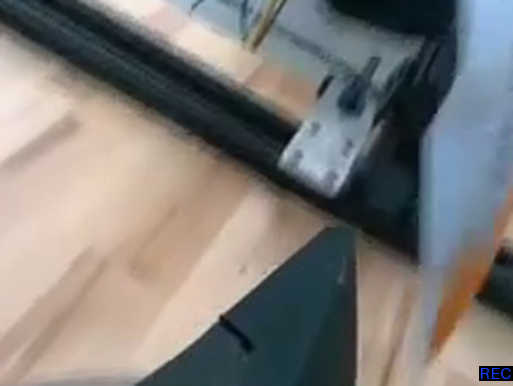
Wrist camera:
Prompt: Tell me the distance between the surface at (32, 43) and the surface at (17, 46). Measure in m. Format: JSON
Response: {"answer_m": 0.013}

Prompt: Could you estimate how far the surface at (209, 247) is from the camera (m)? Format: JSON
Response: {"answer_m": 0.502}

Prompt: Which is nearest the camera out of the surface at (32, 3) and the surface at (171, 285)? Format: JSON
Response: {"answer": "surface at (171, 285)"}

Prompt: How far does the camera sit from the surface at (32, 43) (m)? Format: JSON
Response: {"answer_m": 0.590}

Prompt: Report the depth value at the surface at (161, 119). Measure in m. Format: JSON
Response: {"answer_m": 0.585}

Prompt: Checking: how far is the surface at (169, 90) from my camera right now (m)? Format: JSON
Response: {"answer_m": 0.591}

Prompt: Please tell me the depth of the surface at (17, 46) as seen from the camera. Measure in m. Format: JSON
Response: {"answer_m": 0.579}

